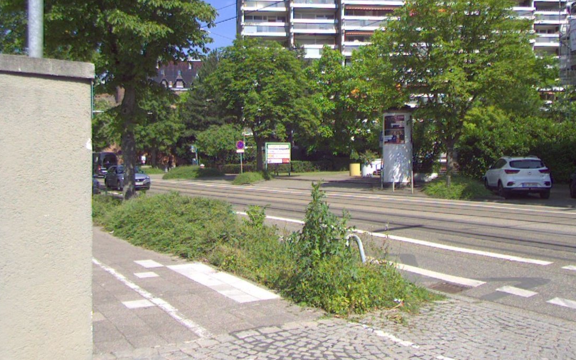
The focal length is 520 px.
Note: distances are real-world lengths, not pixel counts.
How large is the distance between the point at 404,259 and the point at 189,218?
4017mm

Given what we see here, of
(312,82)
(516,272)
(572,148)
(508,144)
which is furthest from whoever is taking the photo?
(312,82)

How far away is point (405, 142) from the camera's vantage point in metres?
27.6

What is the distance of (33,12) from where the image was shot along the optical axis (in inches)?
112

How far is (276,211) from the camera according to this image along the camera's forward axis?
15060mm

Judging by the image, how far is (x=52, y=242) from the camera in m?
9.35

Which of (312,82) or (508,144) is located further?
(312,82)

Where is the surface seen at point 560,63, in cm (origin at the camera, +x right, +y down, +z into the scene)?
(1853, -760, 3587)

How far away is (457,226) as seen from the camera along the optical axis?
11587 mm

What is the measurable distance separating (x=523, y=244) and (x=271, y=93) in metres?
29.3

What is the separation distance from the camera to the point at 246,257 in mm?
7705

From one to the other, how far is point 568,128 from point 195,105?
43.1 metres

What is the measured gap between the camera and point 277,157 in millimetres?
51211

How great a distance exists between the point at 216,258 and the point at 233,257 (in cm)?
41

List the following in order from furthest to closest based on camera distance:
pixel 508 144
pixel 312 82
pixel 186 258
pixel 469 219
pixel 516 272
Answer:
1. pixel 312 82
2. pixel 508 144
3. pixel 469 219
4. pixel 186 258
5. pixel 516 272

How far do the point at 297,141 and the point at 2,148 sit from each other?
51.9 metres

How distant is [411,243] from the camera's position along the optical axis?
9869mm

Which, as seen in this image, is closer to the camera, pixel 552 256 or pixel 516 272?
pixel 516 272

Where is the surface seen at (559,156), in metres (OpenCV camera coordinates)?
(13.10, -1.13, 25.50)

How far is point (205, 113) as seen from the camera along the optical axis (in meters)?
62.1

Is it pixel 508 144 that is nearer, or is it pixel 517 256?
pixel 517 256

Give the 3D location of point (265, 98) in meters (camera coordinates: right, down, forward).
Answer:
(-1.65, -5.60, 37.00)

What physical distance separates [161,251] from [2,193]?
6163 mm
